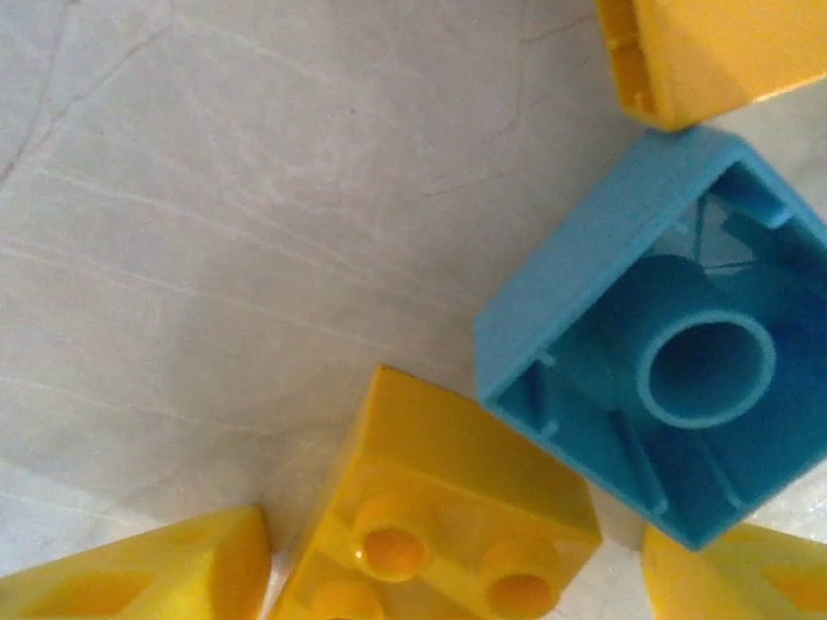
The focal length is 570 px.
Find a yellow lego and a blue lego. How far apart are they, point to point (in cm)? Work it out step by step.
Yellow lego: pixel (454, 531), depth ≈ 6.6 cm
Blue lego: pixel (694, 342), depth ≈ 6.1 cm
Offset across the image ≈ 3.5 cm
Depth offset = 6.6 − 6.1 = 0.5 cm
Distance = √(offset across the image² + depth offset²) = √(3.5² + 0.5²) = 3.5 cm
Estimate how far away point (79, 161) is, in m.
0.067
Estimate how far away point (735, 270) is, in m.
0.066
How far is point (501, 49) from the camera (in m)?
0.061
